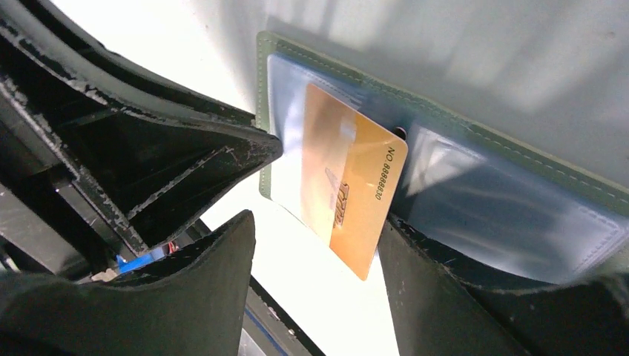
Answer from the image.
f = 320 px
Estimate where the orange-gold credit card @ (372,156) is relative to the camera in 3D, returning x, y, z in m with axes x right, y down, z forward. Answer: (0.021, -0.009, 0.123)
